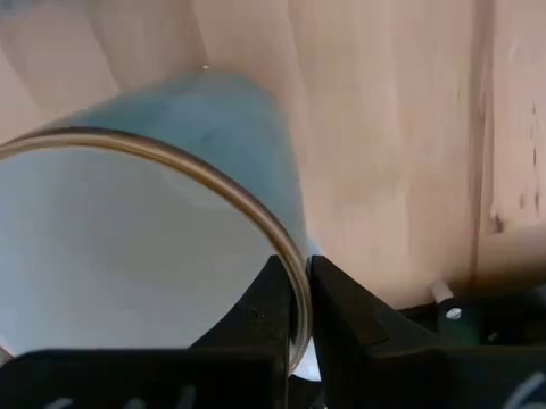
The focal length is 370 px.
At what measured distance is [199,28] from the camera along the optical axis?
0.17 metres

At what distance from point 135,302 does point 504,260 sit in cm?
24.1

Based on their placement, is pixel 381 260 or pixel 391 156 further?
pixel 381 260

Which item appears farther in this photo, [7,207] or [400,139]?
[400,139]

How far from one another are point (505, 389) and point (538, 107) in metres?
0.21

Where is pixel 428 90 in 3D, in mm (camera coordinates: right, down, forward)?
(80, -59, 191)

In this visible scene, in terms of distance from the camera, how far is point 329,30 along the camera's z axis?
6.87 inches

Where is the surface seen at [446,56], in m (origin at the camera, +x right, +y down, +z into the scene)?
(0.085, -0.073, 0.182)

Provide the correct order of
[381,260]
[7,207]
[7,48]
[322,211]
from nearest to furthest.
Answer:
[7,207] < [7,48] < [322,211] < [381,260]

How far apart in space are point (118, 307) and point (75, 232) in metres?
0.03

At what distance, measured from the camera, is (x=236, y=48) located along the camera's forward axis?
17.7cm

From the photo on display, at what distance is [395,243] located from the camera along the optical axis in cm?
24.3

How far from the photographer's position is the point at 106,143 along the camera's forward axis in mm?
81

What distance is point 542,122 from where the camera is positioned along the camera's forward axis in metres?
0.20

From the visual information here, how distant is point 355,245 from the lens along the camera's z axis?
0.24m

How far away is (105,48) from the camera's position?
0.17 m

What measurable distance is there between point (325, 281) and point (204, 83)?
0.12 meters
